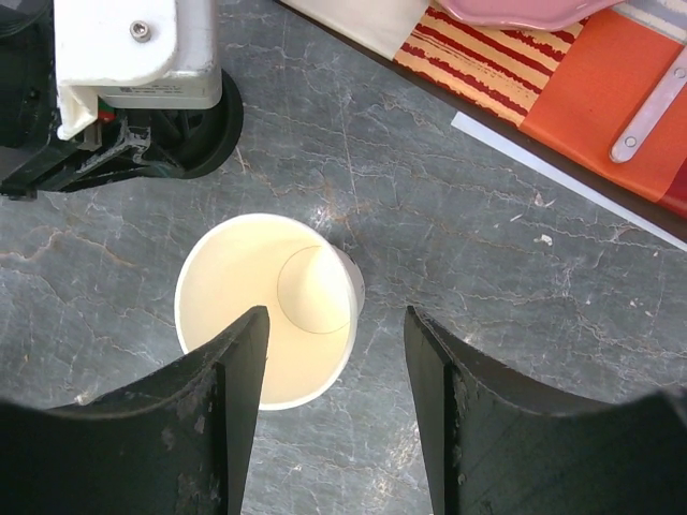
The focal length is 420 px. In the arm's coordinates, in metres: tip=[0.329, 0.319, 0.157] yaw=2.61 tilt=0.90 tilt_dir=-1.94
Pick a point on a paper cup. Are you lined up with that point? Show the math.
Paper cup: at (253, 252)
Where the gripper would land if lowered straight down: (353, 307)
Gap right in the picture ≈ -0.060 m
Gap up in the picture ≈ 0.026 m
Picture right, in the arm's axes = (cos(yaw), sin(yaw)) = (cos(2.61), sin(2.61)) = (-0.862, 0.507)
Picture up, in the arm's axes = (-sin(yaw), cos(yaw)) = (-0.507, -0.862)
Move = gap right · picture right + gap up · picture up = -0.060 · (-0.862, 0.507) + 0.026 · (-0.507, -0.862) = (0.039, -0.053) m
New position = tip + move = (0.329, 0.319) + (0.039, -0.053) = (0.368, 0.266) m
Distance to move = √(0.039² + (-0.053)²) = 0.066 m
Lined up (within 0.02 m)? 0.066 ≥ 0.02, so no
